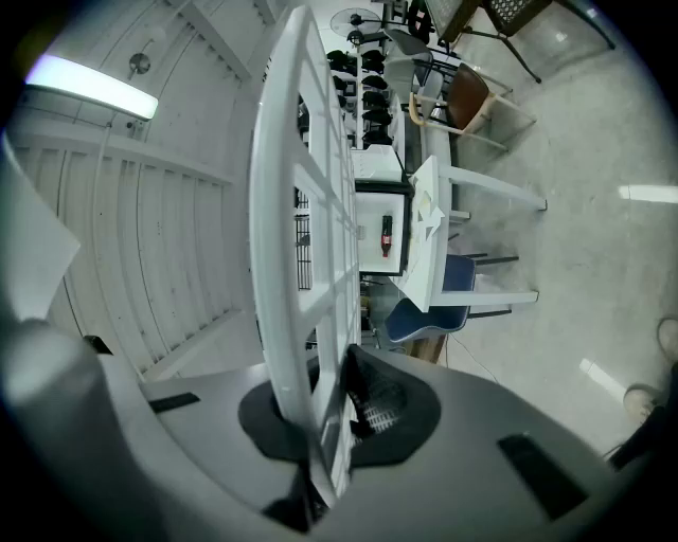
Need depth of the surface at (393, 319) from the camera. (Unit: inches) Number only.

39.8

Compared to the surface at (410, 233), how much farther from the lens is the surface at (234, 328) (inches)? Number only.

55.8

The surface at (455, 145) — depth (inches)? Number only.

45.7

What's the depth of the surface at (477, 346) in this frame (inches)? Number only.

39.3

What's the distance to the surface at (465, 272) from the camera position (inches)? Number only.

27.5

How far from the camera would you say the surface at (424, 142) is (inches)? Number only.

56.6

